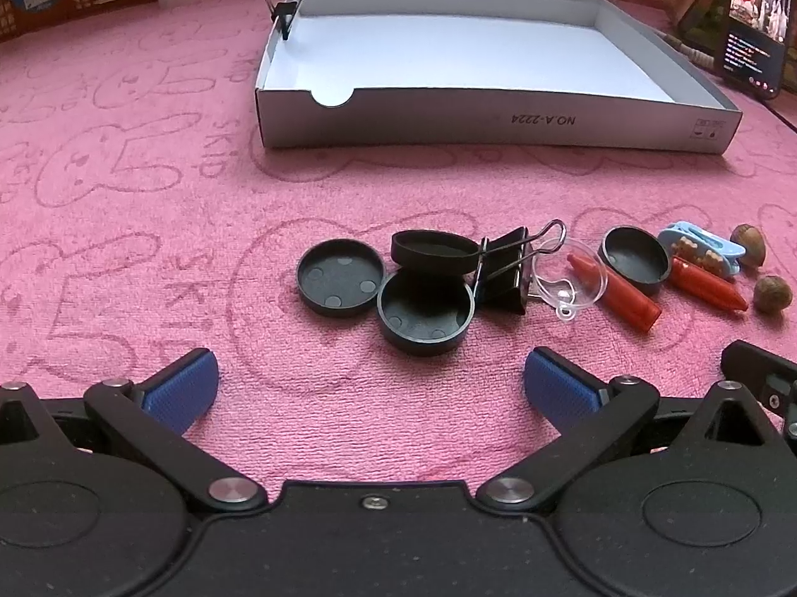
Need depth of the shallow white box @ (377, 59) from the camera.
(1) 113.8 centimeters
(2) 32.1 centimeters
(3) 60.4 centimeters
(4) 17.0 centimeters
2
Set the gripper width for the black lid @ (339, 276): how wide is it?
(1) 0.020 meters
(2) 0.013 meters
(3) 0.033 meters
3
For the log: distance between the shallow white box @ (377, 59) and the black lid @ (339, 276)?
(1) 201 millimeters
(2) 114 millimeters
1
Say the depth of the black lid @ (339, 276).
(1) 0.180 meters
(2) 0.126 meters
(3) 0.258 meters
1
